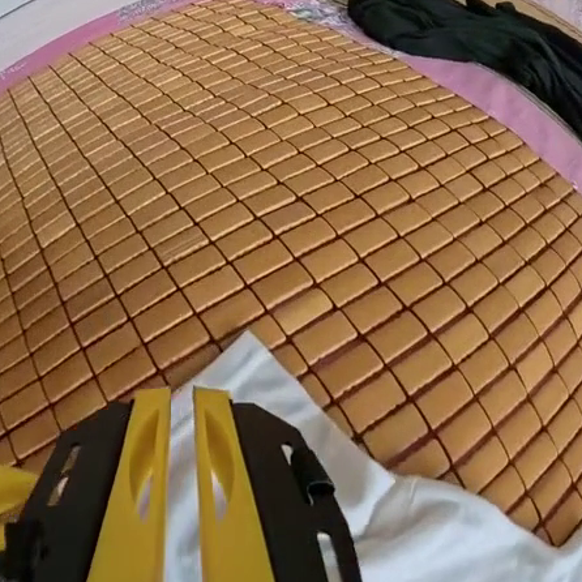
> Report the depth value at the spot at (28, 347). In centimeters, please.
19.5 cm
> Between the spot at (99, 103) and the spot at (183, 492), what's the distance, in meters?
0.410 m
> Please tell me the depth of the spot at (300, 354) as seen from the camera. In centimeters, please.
20.0 cm
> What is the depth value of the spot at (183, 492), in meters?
0.155 m
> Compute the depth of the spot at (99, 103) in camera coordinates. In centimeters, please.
36.1 cm
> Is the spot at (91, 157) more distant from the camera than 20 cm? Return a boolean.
True
